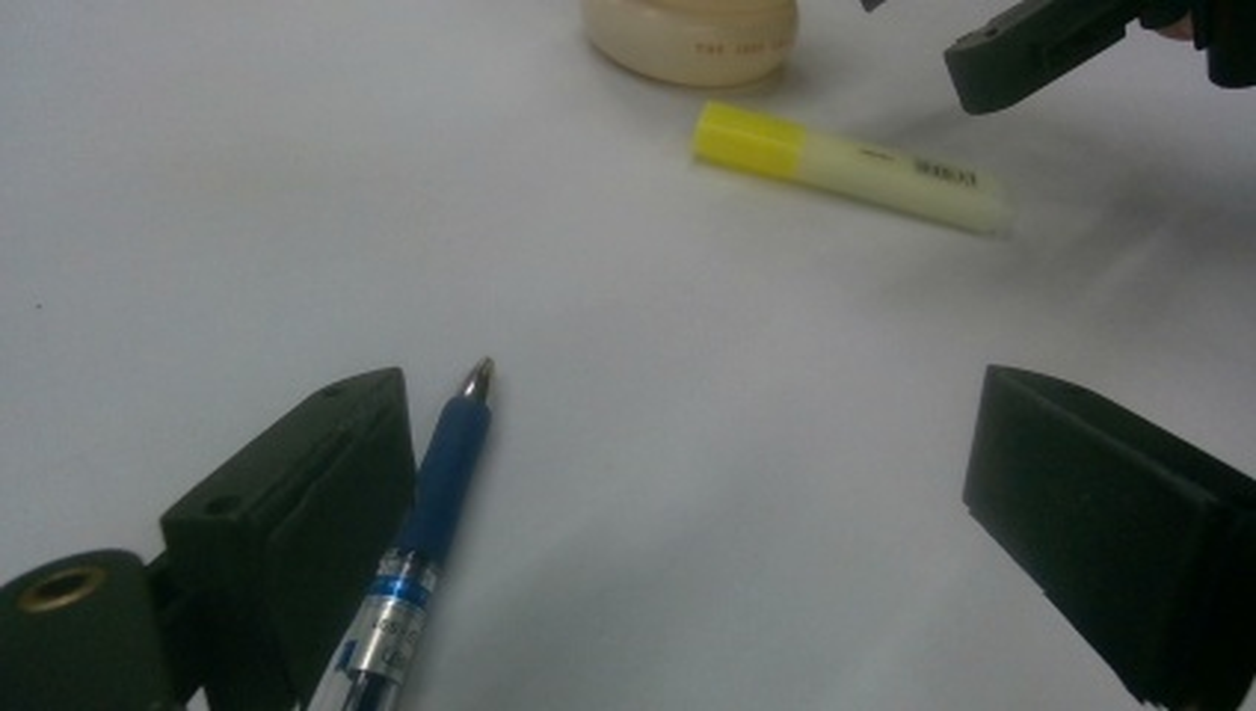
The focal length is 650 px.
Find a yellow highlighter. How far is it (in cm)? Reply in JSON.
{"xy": [750, 140], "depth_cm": 23.9}
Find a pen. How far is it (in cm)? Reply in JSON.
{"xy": [380, 644], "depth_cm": 11.4}
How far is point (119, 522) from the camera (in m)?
0.133
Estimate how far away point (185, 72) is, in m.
0.252
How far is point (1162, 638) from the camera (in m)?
0.062
